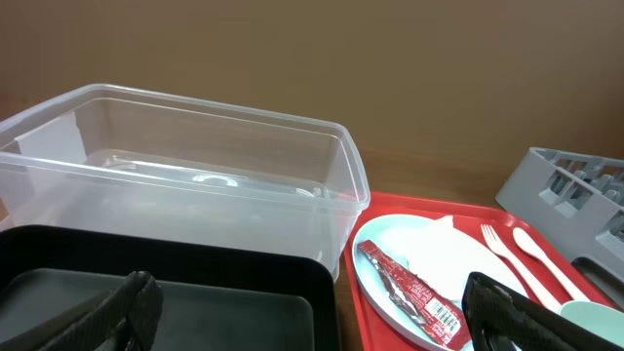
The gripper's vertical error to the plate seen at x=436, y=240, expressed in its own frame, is 6.9 inches down.
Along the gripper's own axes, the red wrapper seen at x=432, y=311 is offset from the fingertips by 4.4 inches to the right, 6.7 inches down and 5.4 inches forward.
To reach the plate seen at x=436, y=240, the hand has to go right.
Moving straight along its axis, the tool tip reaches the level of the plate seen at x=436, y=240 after 9.8 inches.
